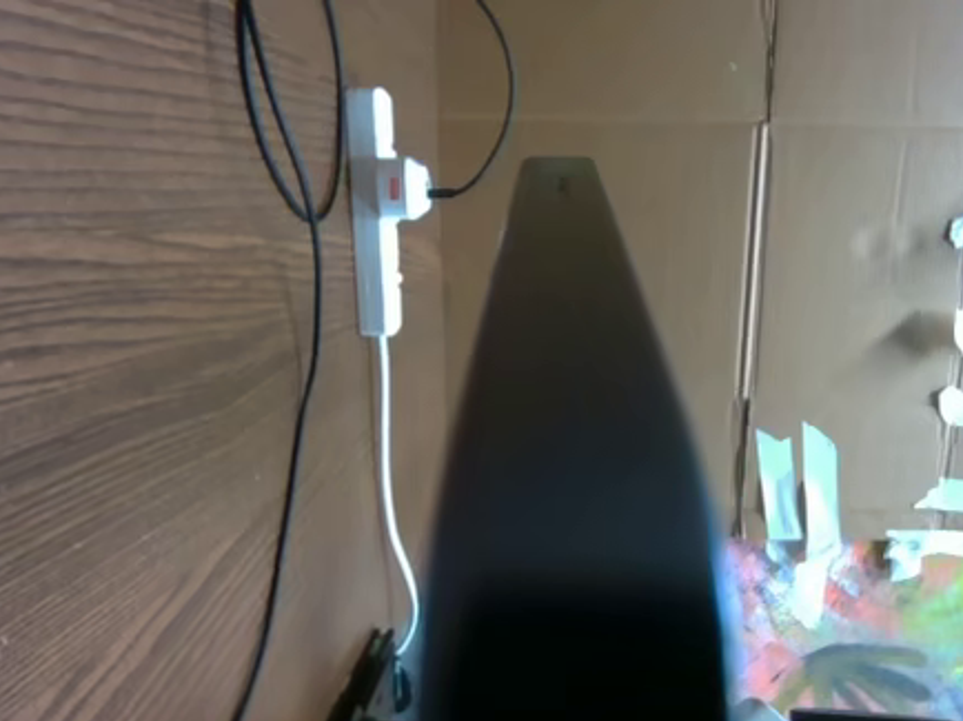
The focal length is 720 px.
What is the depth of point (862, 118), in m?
0.964
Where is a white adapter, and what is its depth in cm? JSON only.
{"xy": [391, 180], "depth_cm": 57.9}
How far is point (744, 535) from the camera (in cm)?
110.2
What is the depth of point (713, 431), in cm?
106.3
